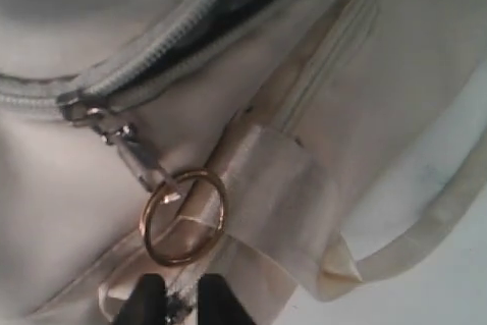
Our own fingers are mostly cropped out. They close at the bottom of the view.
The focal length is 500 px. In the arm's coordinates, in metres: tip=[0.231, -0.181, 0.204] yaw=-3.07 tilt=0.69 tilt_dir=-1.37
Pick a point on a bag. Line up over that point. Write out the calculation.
Bag: at (326, 42)
Where the gripper would land: (190, 317)
Error right in the image ~ 0.049 m
Error up in the image ~ 0.096 m
Image right, in the arm's axes = (cos(yaw), sin(yaw)) = (cos(-3.07), sin(-3.07)) = (-0.997, -0.072)
Image up, in the arm's axes = (-sin(yaw), cos(yaw)) = (0.072, -0.997)
Move = error right * image right + error up * image up = 0.049 * (-0.997, -0.072) + 0.096 * (0.072, -0.997) = (-0.042, -0.099) m
Target = tip + move = (0.231, -0.181) + (-0.042, -0.099) = (0.189, -0.280) m
Length of the move = sqrt((-0.042)**2 + (-0.099)**2) = 0.108 m
Already lined up (within 0.02 m)? 0.108 >= 0.02, so no
